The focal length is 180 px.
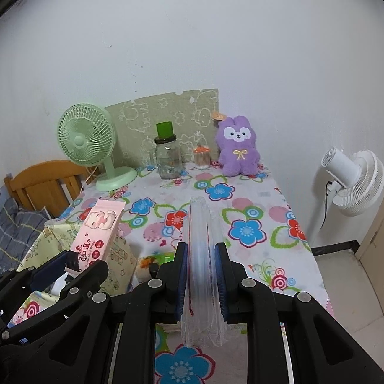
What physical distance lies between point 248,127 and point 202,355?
0.638 meters

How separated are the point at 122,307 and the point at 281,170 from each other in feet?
2.595

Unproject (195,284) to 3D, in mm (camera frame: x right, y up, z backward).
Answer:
(2, -59, -107)

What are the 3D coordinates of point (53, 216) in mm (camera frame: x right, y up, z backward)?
(-894, -144, -915)

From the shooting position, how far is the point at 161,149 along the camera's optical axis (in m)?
0.570

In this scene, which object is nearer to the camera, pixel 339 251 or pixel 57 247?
pixel 57 247

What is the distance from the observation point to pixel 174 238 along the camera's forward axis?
0.380 meters

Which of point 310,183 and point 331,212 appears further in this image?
point 331,212

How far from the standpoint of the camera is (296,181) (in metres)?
0.739

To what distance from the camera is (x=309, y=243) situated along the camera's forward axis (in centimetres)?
94.5

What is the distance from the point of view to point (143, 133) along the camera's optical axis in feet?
2.264

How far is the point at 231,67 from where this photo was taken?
53.1cm

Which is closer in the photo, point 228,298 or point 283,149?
point 228,298

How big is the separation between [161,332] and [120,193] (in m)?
0.475

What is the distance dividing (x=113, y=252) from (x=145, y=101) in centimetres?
57.8

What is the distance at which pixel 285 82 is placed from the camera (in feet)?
1.738

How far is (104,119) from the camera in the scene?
1.524 ft

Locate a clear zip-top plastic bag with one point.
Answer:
(200, 236)
